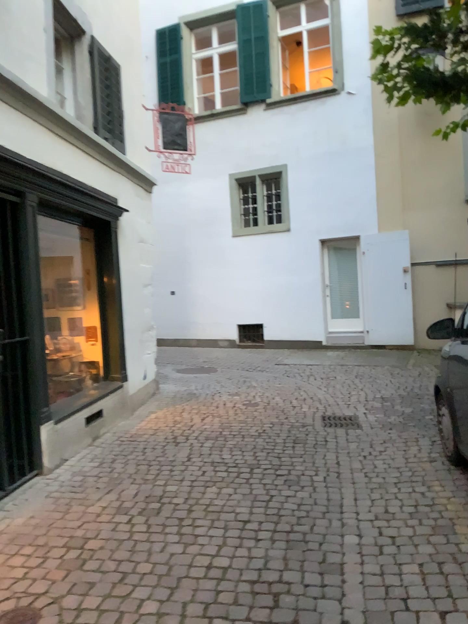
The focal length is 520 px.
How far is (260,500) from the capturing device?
339cm

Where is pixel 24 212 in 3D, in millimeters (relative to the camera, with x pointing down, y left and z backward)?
(-729, 1632, -4043)

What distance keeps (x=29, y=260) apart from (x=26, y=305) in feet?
1.13

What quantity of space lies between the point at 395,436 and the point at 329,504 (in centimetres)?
155

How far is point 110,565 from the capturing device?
8.63 ft

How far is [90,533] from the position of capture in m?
2.97

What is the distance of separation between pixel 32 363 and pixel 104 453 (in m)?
0.99

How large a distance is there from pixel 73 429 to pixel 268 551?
2.39 m

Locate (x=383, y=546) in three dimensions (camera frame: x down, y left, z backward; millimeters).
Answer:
(1273, -791, -2730)

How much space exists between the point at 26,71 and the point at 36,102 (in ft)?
0.79

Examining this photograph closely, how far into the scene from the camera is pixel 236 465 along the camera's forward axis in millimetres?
4062

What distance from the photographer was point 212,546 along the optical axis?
2.79 meters

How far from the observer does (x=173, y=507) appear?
3.31 metres

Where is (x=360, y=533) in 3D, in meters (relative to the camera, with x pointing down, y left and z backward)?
(1.27, -0.71, -2.88)

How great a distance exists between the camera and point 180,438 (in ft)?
15.7

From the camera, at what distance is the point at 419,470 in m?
3.75

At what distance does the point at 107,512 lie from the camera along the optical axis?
326 cm
